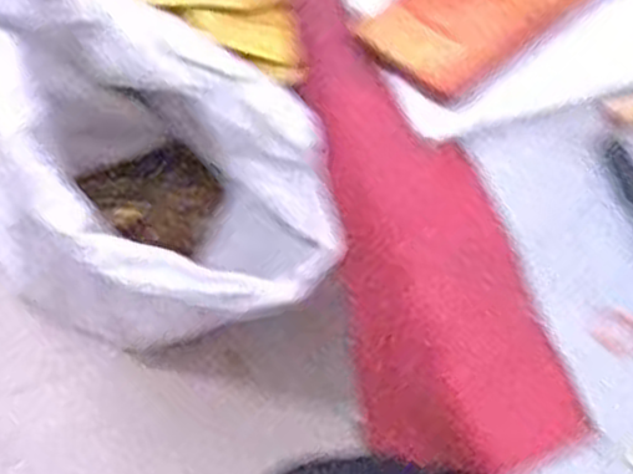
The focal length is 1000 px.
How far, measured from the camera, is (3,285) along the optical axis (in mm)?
1005

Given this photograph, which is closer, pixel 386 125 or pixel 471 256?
pixel 471 256

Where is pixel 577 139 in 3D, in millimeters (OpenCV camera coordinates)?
(127, -48, 484)

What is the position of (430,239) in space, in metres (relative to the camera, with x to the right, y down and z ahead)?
(0.053, 0.001, 0.462)

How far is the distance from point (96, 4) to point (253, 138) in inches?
6.40

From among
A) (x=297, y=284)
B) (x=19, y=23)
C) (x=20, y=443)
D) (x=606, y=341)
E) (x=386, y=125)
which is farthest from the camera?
(x=20, y=443)

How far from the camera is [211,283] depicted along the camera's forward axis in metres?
0.675

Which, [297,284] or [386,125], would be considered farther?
[297,284]

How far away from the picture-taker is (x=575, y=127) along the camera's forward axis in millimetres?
487

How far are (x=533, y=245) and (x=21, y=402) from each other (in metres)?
0.625

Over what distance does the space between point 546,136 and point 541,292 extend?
8.8 cm

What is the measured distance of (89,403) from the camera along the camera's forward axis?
922 millimetres

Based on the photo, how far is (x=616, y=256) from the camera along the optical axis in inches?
17.59

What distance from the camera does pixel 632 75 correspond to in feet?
1.640

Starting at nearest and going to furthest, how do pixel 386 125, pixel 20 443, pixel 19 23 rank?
pixel 386 125
pixel 19 23
pixel 20 443

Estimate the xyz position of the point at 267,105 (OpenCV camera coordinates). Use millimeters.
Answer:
(-35, -94, 728)

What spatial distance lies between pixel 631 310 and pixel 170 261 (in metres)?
0.340

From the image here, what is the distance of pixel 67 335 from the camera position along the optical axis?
3.155 ft

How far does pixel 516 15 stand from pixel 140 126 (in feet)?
1.750

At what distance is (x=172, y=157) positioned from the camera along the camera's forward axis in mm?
1020

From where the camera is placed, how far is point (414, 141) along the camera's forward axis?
492 mm

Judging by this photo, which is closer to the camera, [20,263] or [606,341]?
[606,341]

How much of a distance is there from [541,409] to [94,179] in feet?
2.274
